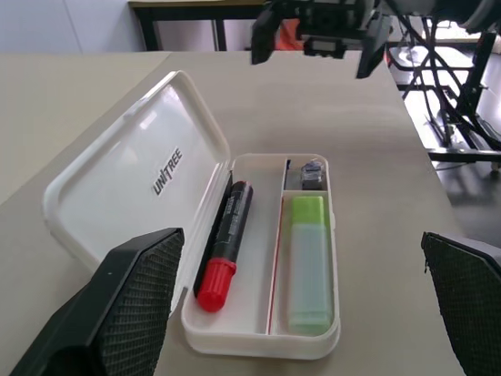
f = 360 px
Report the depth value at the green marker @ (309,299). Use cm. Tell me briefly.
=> Measured from the camera, the green marker @ (309,299) is 20.5 centimeters away.
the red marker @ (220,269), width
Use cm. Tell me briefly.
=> The red marker @ (220,269) is approximately 1.5 centimeters in width.
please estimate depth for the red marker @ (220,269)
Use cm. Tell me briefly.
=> From the lens, the red marker @ (220,269) is about 21.8 centimeters away.
